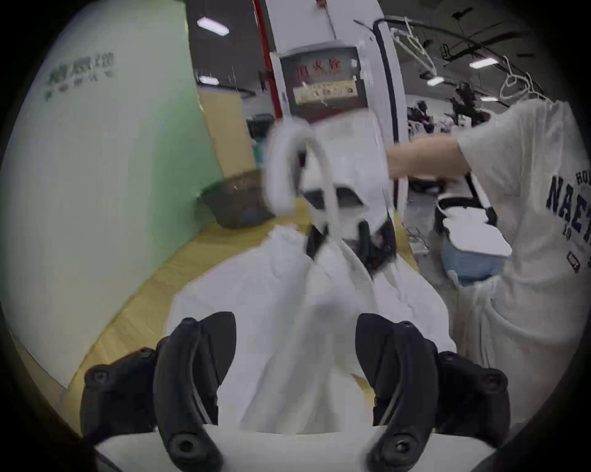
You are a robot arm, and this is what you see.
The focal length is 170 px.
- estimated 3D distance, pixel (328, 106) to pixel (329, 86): 15 cm.
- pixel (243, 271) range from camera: 42 cm.
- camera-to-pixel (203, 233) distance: 68 cm.
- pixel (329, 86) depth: 92 cm.
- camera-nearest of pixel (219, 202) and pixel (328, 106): Pixel (219, 202).
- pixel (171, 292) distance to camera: 40 cm.
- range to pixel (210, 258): 51 cm.
